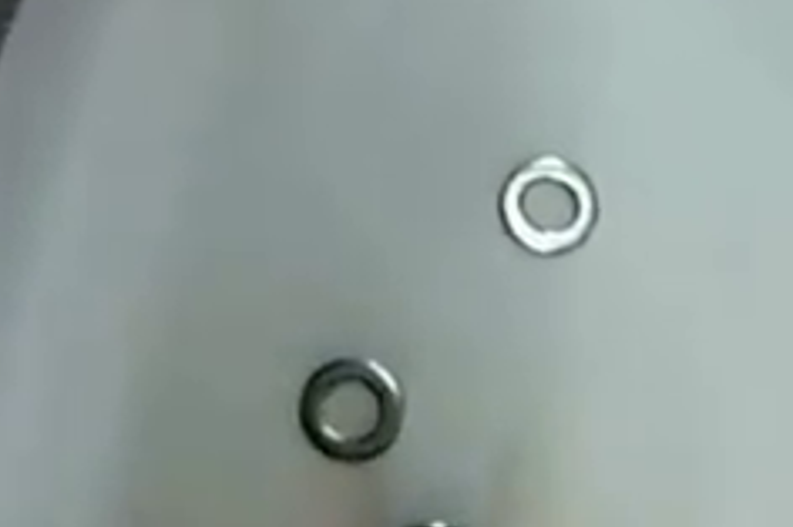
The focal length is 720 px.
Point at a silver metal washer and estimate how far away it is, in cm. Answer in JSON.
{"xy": [546, 240], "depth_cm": 13.7}
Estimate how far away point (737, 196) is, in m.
0.138
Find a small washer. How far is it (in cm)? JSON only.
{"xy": [344, 374], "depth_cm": 13.1}
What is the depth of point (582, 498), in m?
0.126
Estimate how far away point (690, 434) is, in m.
0.128
